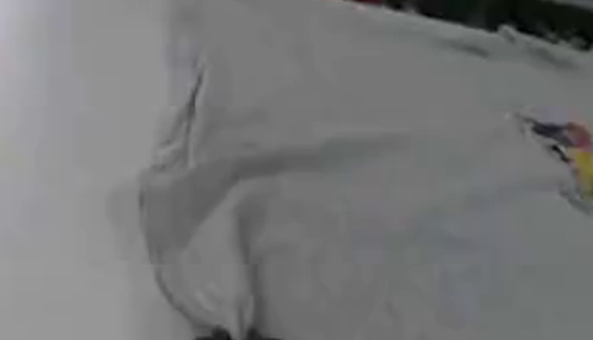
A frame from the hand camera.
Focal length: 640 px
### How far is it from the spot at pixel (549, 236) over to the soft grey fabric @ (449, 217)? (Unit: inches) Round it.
The distance is about 2 inches.

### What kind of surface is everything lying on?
A plain, pale, smooth surface

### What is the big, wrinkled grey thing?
A piece of fabric, likely a shirt

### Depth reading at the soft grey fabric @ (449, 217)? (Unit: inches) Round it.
Roughly 14 inches.

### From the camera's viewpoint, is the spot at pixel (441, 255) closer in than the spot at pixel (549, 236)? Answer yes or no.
yes

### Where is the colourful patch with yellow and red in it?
The colourful patch is on the grey cloth, near the right edge of the view.

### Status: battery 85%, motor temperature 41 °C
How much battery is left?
The battery is at 85%.

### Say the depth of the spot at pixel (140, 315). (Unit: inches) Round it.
The spot at pixel (140, 315) sits about 9 inches away.

